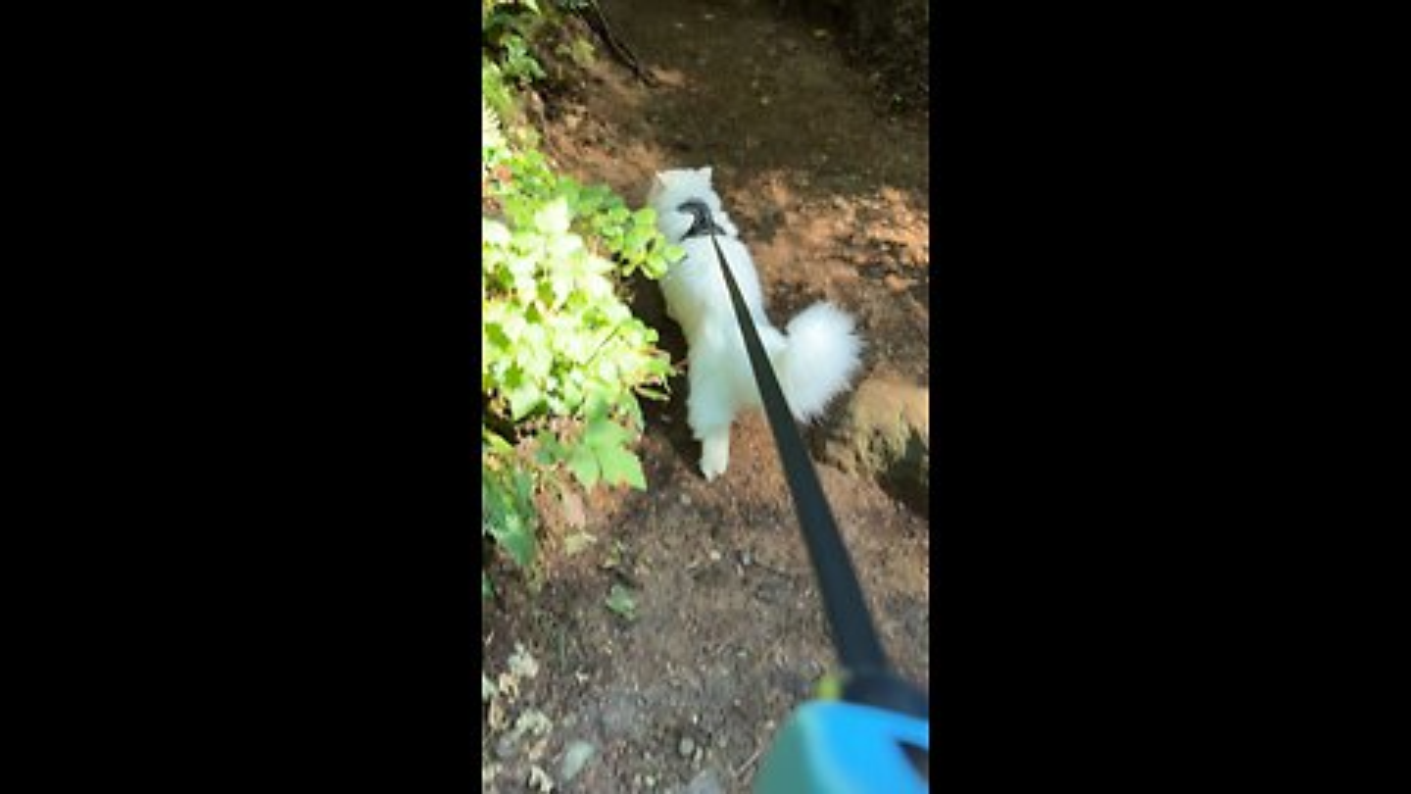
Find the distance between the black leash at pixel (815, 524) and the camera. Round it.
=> Roughly 293 cm from the viewpoint.
